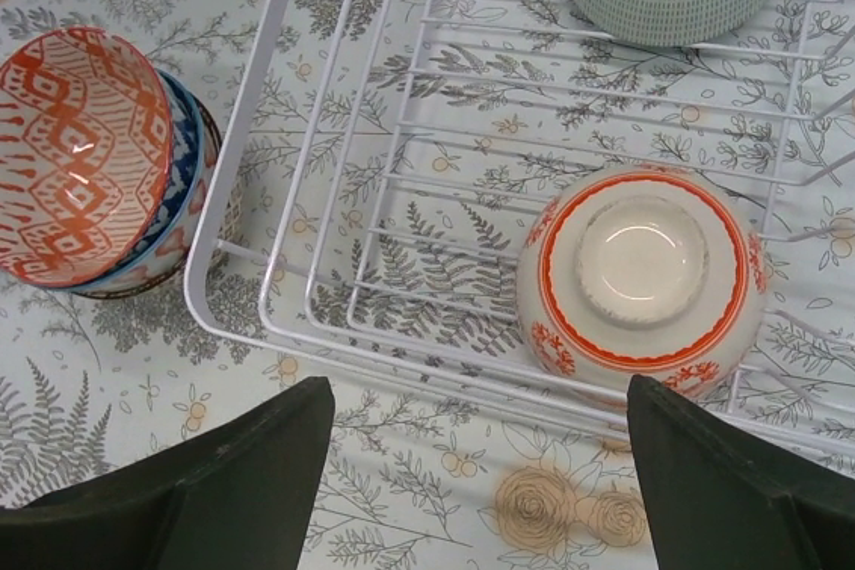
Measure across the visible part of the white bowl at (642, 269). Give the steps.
True size ≈ 9.9 cm
Edges: (519, 266), (764, 291)
Size in pixels = √((764 - 519)² + (291 - 266)²) = 246 px
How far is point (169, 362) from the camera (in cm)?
34.3
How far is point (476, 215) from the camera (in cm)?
32.0
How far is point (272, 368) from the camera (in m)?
0.330
